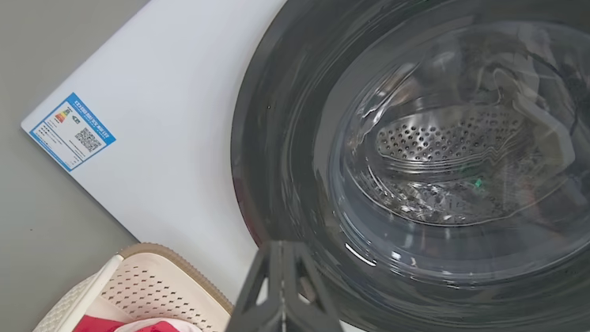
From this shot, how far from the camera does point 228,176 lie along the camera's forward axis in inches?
17.87

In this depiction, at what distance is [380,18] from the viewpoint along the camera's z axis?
1.062 feet

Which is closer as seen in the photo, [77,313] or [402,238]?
[77,313]

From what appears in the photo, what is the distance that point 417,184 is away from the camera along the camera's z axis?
0.46 meters

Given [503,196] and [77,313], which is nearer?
[77,313]

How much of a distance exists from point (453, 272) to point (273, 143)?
0.925ft

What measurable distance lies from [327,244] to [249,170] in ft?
0.44

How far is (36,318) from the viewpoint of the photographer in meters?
0.43

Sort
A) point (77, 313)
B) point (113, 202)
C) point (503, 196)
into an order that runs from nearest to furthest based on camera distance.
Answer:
point (77, 313), point (503, 196), point (113, 202)

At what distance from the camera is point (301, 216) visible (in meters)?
0.44

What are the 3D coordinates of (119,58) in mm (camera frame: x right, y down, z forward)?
(-182, -111, 400)

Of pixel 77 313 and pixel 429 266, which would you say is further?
pixel 429 266

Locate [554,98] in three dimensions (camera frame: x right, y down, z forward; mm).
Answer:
(242, -63, 364)

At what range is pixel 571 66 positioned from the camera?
33.4 centimetres

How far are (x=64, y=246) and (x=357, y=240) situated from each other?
38.4cm

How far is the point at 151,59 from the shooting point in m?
0.39

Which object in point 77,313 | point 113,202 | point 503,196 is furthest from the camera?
point 113,202

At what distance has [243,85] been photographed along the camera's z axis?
0.37 meters

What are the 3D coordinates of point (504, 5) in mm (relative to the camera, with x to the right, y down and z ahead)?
(163, -125, 308)

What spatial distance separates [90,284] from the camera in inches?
14.26

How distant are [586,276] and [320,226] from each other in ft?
0.98

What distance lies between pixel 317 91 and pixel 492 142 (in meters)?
0.20

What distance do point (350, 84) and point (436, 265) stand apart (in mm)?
263
